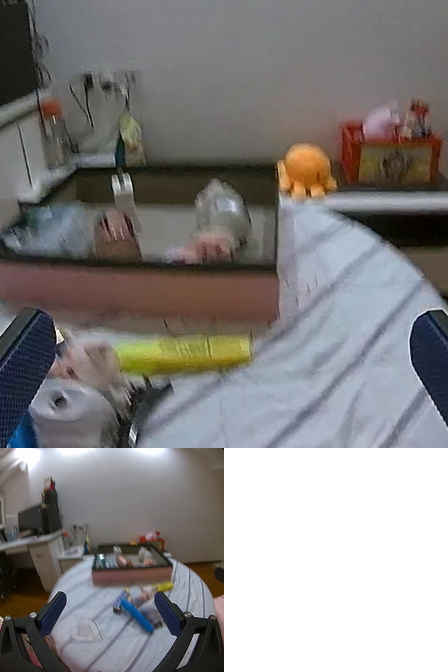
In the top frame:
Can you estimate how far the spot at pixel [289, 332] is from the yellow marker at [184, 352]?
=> Roughly 8.5 cm.
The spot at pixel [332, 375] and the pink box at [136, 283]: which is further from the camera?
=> the pink box at [136, 283]
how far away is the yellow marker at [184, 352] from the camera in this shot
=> Estimated at 30.2 cm.
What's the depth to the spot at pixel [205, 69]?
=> Approximately 140.4 cm.
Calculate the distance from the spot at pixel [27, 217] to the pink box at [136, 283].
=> Estimated: 17.0 cm.
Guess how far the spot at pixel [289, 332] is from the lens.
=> Depth: 32.8 cm.
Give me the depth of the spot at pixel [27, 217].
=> Close to 42.4 cm.
